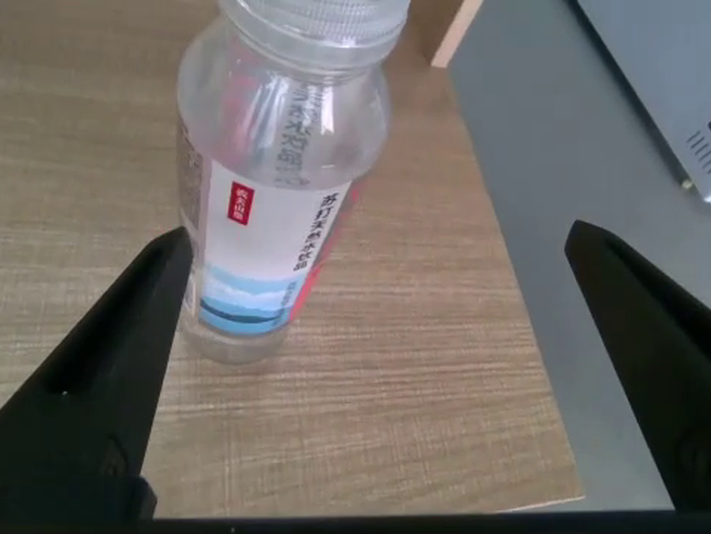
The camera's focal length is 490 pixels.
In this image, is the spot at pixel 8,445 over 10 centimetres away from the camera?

no

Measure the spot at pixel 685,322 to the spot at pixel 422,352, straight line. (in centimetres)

19.5 centimetres

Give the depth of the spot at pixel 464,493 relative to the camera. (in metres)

0.247 metres

